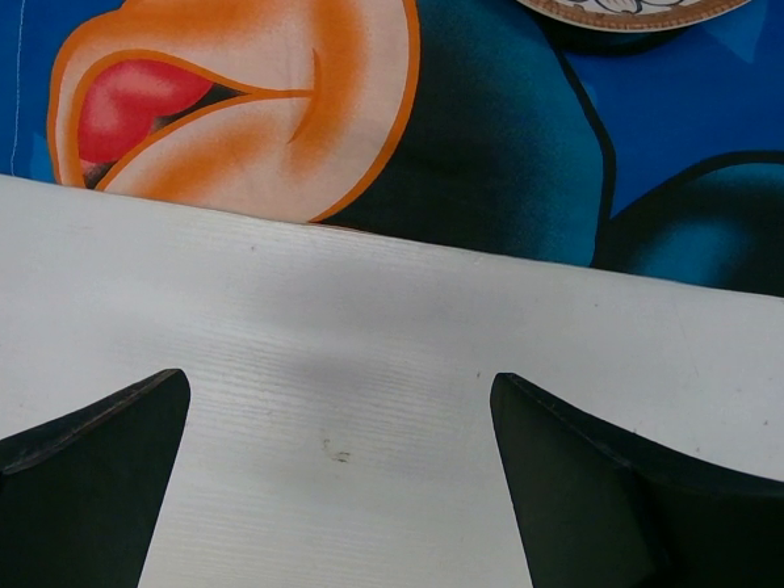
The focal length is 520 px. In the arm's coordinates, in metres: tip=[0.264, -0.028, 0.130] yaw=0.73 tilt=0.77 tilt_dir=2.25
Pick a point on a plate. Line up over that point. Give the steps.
Plate: pixel (671, 19)
Going straight down, the gripper lands at: (338, 331)
Gap right in the image: about 0.152 m
Gap up in the image: about 0.147 m
Image right, in the arm's axes = (cos(yaw), sin(yaw)) = (cos(0.73), sin(0.73)) = (0.745, 0.667)
Image up, in the arm's axes = (-sin(yaw), cos(yaw)) = (-0.667, 0.745)
Move = gap right * image right + gap up * image up = 0.152 * (0.745, 0.667) + 0.147 * (-0.667, 0.745) = (0.015, 0.211) m
Target = tip + move = (0.264, -0.028) + (0.015, 0.211) = (0.279, 0.183) m
Length of the move = sqrt(0.015^2 + 0.211^2) = 0.212 m
Lined up already (within 0.02 m)? 0.212 >= 0.02, so no
